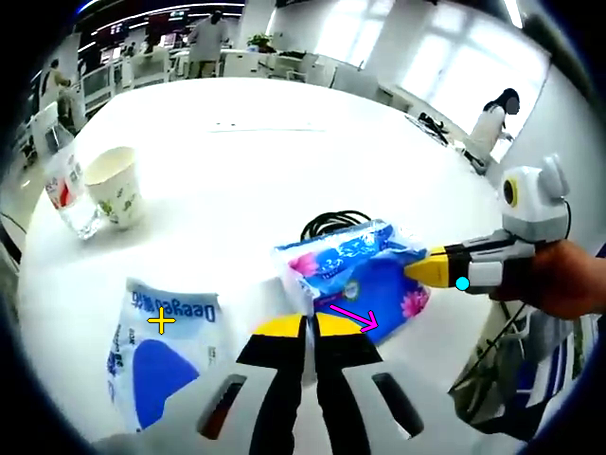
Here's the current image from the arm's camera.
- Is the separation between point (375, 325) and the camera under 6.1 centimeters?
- Nope.
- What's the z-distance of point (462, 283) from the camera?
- The z-distance from the camera to point (462, 283) is 12.7 centimeters.
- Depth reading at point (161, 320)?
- From the lens, point (161, 320) is about 12.5 centimeters away.
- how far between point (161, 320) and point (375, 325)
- The distance of point (161, 320) from point (375, 325) is about 18.4 centimeters.
